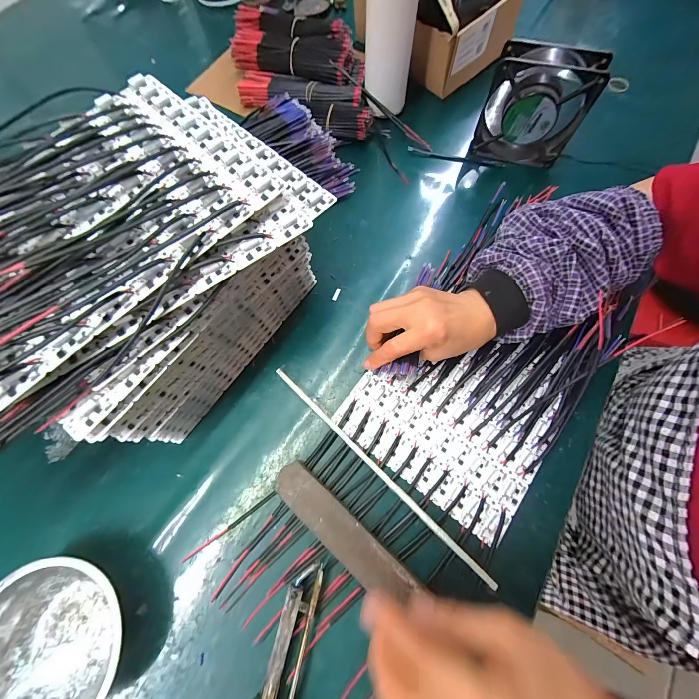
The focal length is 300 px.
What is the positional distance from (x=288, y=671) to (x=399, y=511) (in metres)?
0.158

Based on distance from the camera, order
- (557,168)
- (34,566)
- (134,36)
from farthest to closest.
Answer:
(134,36), (557,168), (34,566)

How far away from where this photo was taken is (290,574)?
0.917 feet

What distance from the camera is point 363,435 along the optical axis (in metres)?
0.325

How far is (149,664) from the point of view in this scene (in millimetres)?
264

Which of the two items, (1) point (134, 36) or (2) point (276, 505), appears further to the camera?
(1) point (134, 36)

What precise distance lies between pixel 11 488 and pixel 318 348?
13.21 inches

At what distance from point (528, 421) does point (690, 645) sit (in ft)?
0.561

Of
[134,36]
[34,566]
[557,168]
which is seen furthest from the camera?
[134,36]

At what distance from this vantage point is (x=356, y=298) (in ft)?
1.271

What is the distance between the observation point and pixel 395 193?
1.434ft

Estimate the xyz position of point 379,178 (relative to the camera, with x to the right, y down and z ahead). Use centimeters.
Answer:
(4.3, -25.1, 44.7)

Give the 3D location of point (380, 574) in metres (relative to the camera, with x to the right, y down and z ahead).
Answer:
(0.027, 0.197, 0.266)

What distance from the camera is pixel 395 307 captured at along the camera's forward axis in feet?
0.984

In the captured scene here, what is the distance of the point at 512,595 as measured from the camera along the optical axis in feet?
0.893

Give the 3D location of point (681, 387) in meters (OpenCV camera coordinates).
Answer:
(0.234, 0.027, 0.214)

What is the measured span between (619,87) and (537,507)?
2.102ft

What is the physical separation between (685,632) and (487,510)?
0.133m

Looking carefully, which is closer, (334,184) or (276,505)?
(276,505)

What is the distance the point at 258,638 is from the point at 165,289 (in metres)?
0.299

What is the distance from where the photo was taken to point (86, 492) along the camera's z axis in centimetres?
31.1

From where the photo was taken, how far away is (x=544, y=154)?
16.91 inches

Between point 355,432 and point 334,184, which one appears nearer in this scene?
point 355,432
